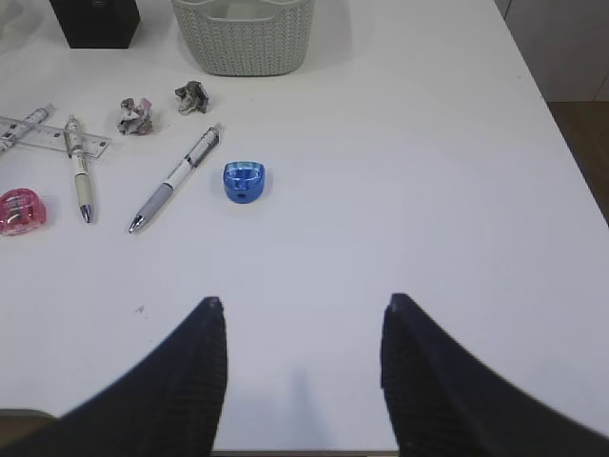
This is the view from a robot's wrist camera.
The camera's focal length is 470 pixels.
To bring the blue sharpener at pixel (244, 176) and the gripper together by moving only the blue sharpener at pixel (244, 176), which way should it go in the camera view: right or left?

right

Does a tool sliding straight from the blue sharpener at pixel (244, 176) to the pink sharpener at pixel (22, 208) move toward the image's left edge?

yes

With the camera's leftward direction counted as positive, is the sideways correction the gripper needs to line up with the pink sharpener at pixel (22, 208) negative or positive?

positive

